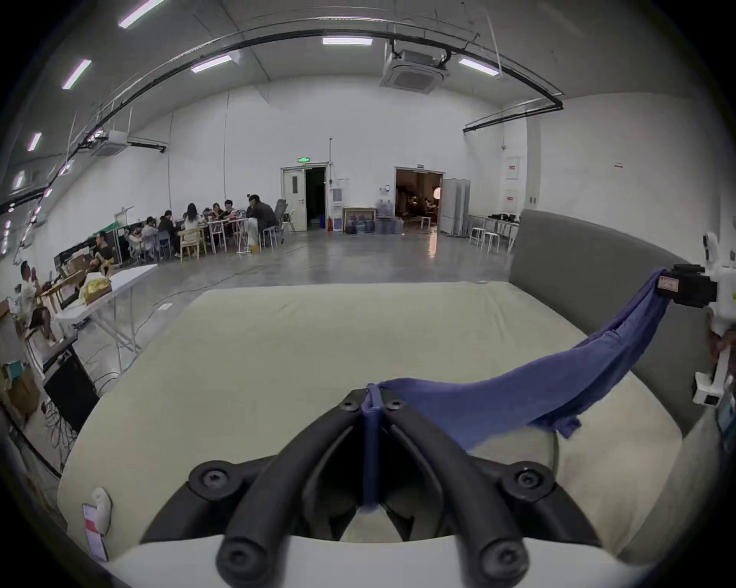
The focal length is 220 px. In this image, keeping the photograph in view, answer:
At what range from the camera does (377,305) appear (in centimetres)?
104.0

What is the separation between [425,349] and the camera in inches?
28.94

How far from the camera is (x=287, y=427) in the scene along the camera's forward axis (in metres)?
0.449

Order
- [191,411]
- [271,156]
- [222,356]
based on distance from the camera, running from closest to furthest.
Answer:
1. [191,411]
2. [222,356]
3. [271,156]

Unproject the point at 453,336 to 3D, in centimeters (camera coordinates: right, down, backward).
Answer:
(33.0, 16.1, -80.1)

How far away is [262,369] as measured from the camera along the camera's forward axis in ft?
2.065

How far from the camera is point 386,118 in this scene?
4.923m

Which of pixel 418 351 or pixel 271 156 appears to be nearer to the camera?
pixel 418 351

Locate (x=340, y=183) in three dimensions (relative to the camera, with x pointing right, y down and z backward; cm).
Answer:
(-82.0, -329.4, -588.3)

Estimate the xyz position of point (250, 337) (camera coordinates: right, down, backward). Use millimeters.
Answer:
(-472, 171, -787)

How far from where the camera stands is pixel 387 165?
563.9 cm

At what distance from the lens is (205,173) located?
4.313 meters

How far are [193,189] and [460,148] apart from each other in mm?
7668

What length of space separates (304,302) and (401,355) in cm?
58.7

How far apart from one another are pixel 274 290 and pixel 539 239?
1721mm

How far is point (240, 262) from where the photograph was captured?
3901mm

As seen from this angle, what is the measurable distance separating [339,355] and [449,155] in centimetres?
676.7

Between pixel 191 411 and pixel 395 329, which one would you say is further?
pixel 395 329

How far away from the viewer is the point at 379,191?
6020 mm

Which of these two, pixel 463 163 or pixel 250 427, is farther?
pixel 463 163

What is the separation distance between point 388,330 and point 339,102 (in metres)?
6.886

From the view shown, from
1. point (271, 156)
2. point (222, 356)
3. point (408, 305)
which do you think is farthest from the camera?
point (271, 156)

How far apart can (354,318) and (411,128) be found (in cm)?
654.2
